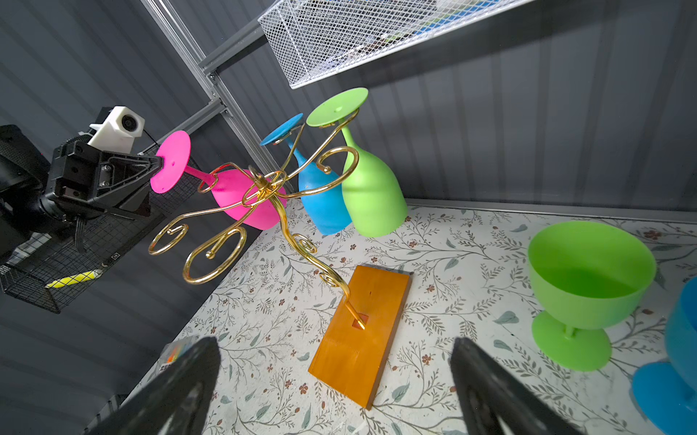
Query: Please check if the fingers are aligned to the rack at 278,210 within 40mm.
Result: No
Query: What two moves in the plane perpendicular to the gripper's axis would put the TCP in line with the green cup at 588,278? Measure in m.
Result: right 0.280, then down 0.093
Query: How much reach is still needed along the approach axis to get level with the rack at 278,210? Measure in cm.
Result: 19.8
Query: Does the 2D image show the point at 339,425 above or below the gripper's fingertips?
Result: Below
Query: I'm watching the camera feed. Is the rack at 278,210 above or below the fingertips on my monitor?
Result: Above
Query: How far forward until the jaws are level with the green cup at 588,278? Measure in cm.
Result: 14.3
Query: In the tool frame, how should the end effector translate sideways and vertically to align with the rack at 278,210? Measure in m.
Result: left 0.064, then down 0.041
